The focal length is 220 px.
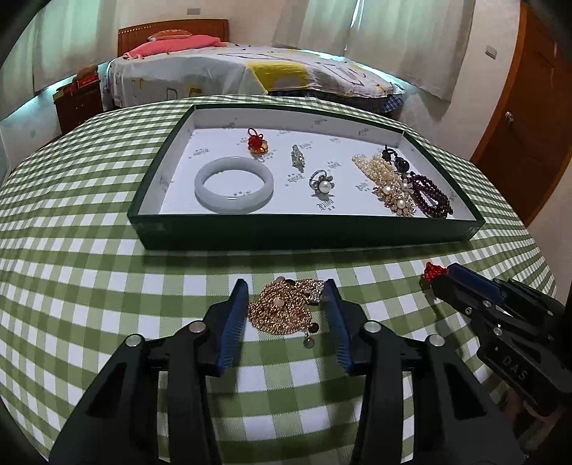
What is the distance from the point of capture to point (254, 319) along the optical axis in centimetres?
11.8

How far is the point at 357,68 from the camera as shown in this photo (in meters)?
1.162

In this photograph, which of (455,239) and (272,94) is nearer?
(455,239)

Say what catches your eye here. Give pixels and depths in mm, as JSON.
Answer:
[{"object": "green-and-white checked tablecloth", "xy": [107, 272], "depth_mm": 116}]

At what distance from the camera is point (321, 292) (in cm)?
13.3

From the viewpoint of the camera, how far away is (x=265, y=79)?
1.511 ft

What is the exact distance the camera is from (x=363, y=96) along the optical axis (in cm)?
88.2

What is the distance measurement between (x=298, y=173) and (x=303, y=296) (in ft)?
0.432

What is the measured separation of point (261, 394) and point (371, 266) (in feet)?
0.384

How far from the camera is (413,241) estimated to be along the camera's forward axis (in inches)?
6.87

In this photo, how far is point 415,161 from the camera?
0.945 feet

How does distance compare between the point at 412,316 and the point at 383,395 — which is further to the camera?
the point at 412,316

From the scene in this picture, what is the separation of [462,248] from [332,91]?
0.734 metres

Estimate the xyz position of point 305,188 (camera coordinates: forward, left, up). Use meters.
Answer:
(0.204, -0.018, 0.040)

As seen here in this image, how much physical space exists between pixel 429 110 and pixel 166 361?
6.168ft

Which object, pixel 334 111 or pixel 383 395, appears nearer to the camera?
pixel 383 395

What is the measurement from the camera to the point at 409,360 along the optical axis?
0.062 meters

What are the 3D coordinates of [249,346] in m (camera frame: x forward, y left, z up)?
(0.108, 0.020, -0.063)
